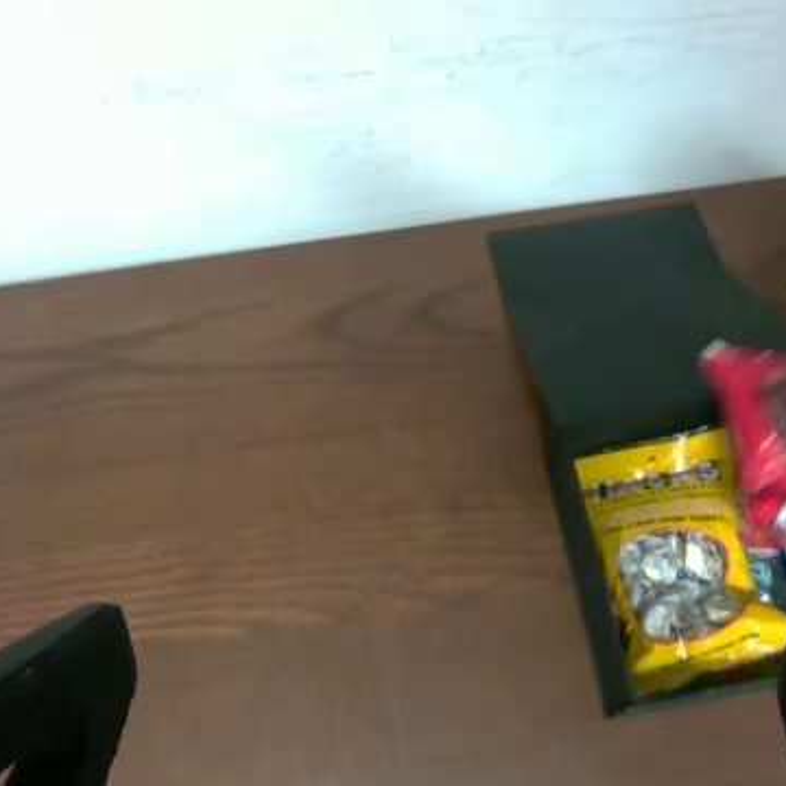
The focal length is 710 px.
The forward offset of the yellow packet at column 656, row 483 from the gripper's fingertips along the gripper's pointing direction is 32.8 cm.
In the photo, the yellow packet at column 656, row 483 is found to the right of the gripper.
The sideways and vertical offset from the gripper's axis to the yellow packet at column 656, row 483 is 13.6 cm right and 19.0 cm down.
